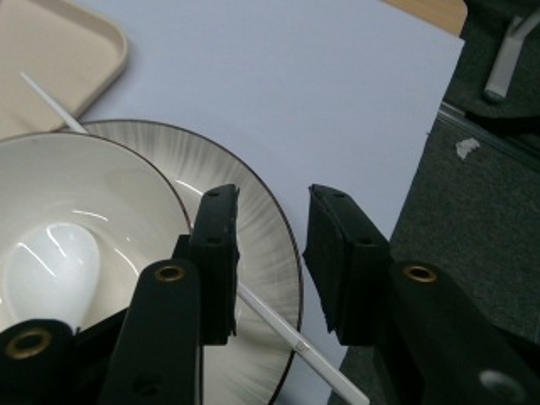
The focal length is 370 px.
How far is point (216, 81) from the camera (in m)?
0.269
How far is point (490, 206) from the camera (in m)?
0.997
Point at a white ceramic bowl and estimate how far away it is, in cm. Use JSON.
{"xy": [41, 179], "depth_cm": 16.3}
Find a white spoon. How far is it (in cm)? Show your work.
Pixel: (51, 275)
Opposite edges: (8, 267), (97, 280)
Span in pixels = √((97 − 8)² + (280 − 267)²) = 90 px
Actual span ≈ 4.0 cm
Distance from the camera = focal length × actual span ÷ span in pixels = 370 × 4.0 ÷ 90 = 16.4 cm
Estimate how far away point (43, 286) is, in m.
0.168
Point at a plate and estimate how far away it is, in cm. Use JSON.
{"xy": [247, 365], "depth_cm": 17.4}
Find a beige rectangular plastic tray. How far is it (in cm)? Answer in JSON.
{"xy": [51, 39], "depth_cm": 26.7}
